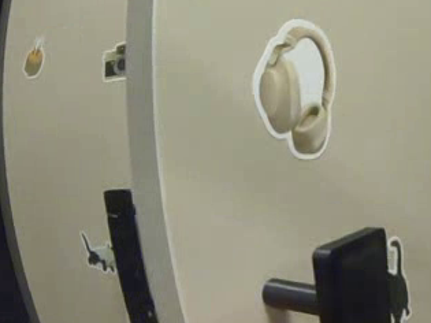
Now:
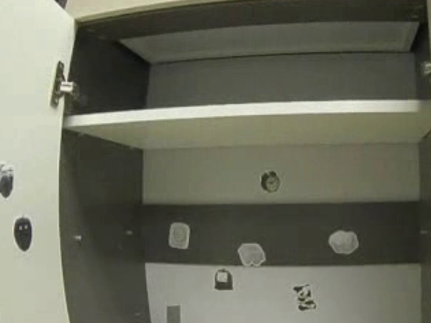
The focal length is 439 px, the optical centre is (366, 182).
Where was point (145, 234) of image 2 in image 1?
hidden
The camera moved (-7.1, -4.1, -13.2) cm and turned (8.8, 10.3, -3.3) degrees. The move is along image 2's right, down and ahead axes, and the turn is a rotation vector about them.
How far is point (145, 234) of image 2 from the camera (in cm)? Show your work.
Same point in image 1: hidden, so can't triangulate
Estimated depth ~ 70.2 cm
